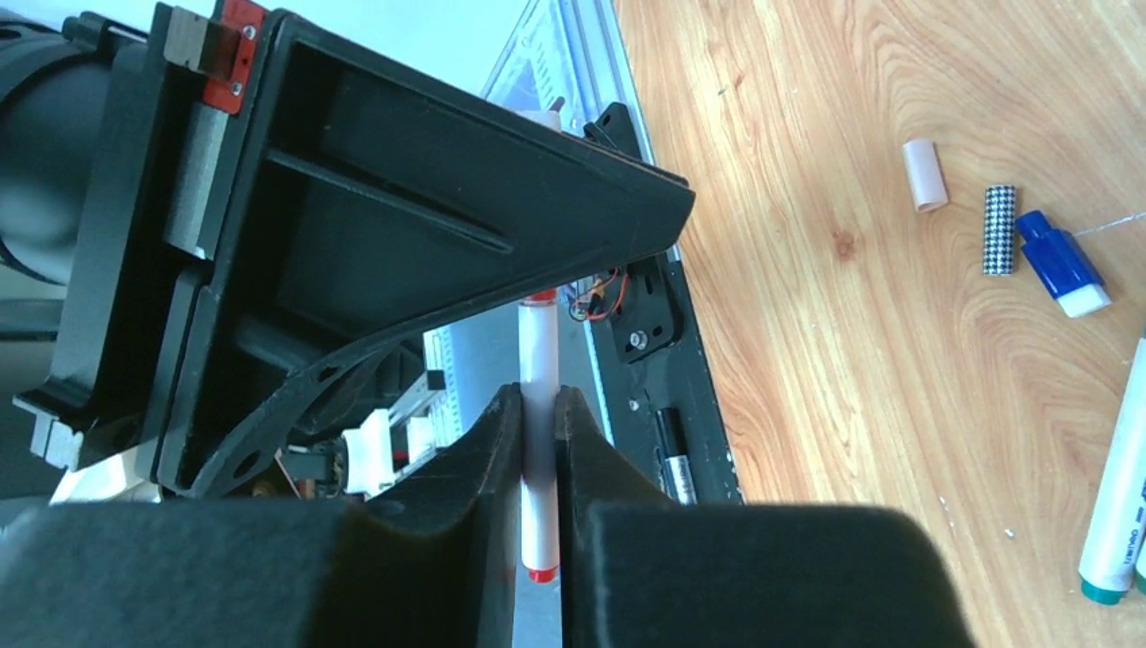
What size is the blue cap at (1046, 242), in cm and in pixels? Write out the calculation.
Real size ≈ 3.2 cm
Opposite edges: (1027, 214), (1077, 288)
Size in the image = √((1077 − 1027)² + (288 − 214)²) = 89 px
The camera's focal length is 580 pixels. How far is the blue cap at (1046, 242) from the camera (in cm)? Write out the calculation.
Distance = focal length × real size ÷ size in the image = 580 × 3.2 ÷ 89 = 20.9 cm
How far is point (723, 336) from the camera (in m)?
0.367
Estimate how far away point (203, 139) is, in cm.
10.7
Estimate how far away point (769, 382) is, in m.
0.334
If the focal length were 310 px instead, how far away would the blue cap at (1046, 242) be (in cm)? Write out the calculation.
Distance = focal length × real size ÷ size in the image = 310 × 3.2 ÷ 89 = 11.1 cm
